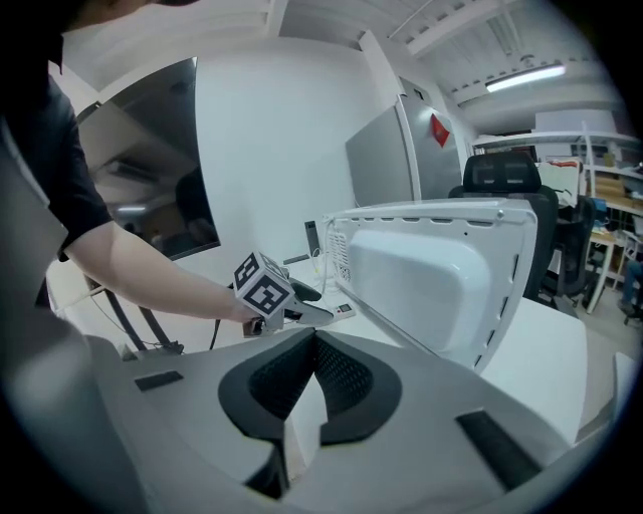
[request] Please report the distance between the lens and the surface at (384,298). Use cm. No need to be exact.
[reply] 27 centimeters
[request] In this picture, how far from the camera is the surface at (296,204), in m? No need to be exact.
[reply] 0.93 meters
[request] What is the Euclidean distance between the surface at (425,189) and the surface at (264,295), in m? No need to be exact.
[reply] 0.73 meters
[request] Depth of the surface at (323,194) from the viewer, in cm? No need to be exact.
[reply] 97 centimeters
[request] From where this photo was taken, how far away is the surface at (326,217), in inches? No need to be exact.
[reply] 17 inches
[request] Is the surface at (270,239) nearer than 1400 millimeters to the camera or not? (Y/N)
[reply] Y
